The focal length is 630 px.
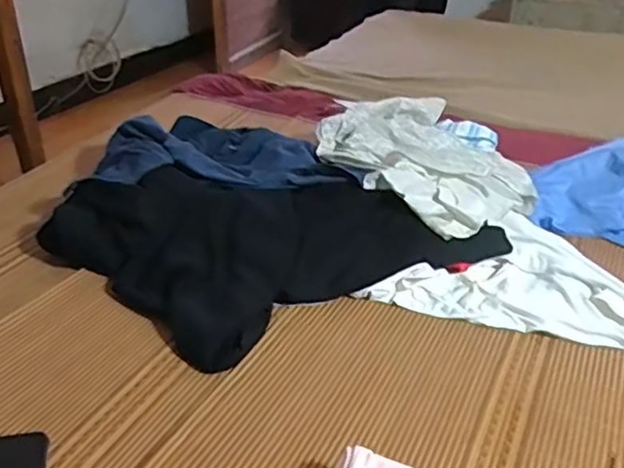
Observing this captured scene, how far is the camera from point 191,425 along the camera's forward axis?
629mm

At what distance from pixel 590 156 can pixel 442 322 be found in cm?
47.0

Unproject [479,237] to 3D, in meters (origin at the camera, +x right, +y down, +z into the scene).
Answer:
(0.231, 0.005, 0.890)

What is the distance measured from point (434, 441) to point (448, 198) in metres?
0.420

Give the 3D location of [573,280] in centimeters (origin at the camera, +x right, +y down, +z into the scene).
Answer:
(34.8, 6.4, 86.5)

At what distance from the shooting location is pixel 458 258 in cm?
87.5

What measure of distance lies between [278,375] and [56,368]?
0.813 feet

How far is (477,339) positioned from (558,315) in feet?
0.392

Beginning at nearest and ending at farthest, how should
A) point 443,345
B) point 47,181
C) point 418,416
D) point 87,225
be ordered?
point 418,416
point 443,345
point 87,225
point 47,181

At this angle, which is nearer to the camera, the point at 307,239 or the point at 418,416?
the point at 418,416

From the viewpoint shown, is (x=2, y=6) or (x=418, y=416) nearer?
(x=418, y=416)

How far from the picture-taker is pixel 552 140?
4.331ft

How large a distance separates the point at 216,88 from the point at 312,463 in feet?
3.452

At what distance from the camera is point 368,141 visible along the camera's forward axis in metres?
1.200

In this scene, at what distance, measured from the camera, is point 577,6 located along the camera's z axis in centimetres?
241.9

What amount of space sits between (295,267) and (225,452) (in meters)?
0.290

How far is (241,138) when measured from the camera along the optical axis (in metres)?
1.143

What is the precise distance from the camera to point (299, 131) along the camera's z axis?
1323mm

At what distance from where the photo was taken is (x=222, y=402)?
65.5 centimetres

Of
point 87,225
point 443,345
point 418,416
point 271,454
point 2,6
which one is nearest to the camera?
point 271,454

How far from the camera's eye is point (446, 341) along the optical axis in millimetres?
774

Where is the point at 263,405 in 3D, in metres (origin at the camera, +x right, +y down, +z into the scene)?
(-0.052, 0.183, 0.657)

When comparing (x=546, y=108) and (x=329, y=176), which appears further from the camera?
(x=546, y=108)
